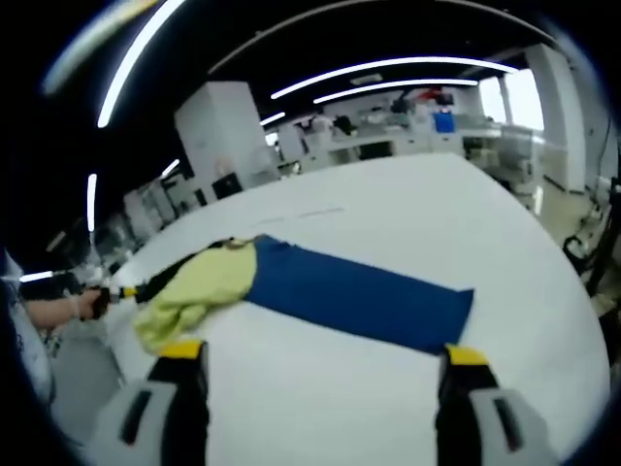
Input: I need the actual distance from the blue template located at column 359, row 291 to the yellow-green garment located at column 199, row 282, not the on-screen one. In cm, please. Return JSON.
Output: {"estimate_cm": 32.8}
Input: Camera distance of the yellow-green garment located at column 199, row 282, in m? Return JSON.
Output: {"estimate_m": 0.373}
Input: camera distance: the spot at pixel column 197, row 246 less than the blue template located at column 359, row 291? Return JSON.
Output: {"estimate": false}
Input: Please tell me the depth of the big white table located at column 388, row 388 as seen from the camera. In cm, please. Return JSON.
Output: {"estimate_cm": 14.2}
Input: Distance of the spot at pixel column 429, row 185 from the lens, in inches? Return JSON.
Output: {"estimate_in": 18.9}
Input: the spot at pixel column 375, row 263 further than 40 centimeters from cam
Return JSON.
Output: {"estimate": false}
